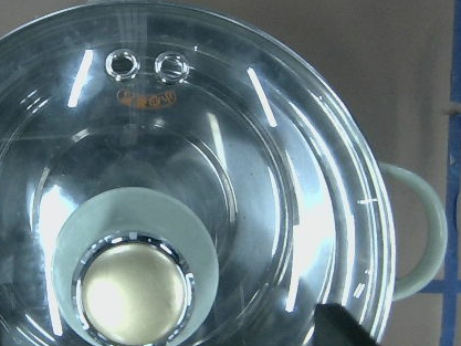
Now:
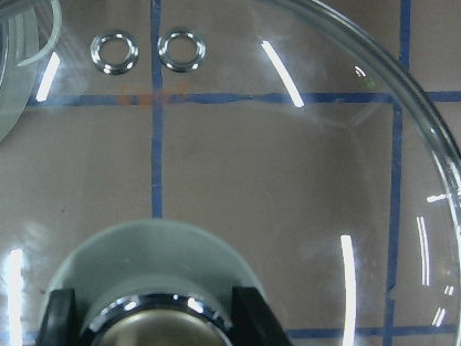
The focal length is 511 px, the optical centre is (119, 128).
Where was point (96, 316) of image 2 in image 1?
moved
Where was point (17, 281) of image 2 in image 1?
out of view
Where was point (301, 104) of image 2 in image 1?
out of view
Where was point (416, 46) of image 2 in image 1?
out of view
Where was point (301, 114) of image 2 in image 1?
out of view
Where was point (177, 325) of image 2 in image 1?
moved
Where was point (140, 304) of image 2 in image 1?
moved
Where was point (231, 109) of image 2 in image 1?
out of view
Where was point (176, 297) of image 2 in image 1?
moved
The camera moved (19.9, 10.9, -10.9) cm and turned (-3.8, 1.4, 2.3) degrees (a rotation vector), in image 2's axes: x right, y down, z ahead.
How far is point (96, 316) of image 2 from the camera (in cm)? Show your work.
In image 1: it moved, so can't triangulate
Estimated depth ≈ 12.9 cm
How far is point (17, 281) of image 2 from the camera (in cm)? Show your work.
In image 1: out of view, so can't triangulate
Estimated depth ≈ 50.6 cm
